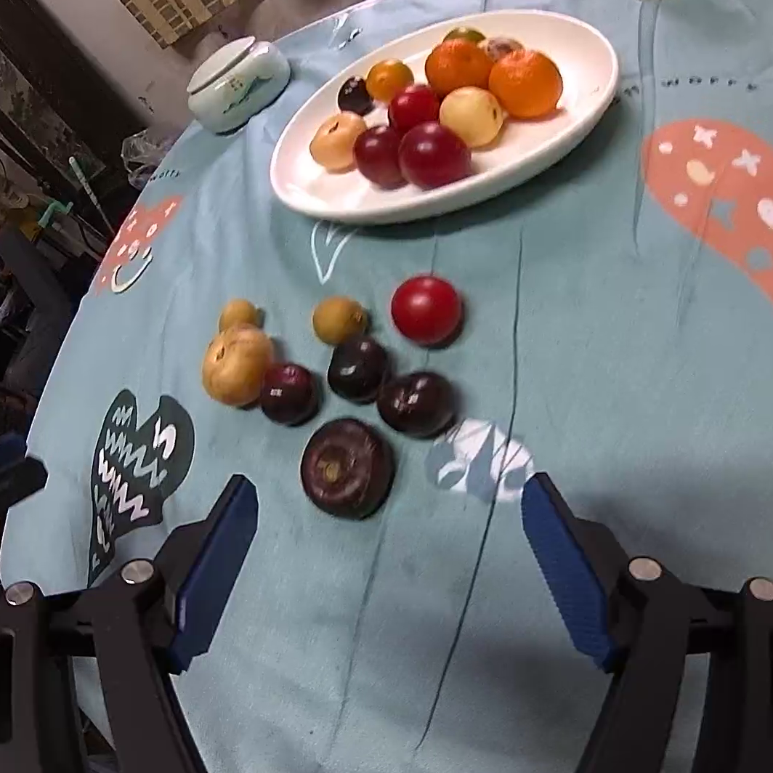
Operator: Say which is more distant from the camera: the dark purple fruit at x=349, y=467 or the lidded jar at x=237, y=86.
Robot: The lidded jar.
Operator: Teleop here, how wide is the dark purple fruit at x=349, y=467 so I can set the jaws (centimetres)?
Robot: 4 centimetres or so.
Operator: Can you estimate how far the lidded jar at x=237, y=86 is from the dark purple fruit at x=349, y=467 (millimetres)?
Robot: I get 458 millimetres.
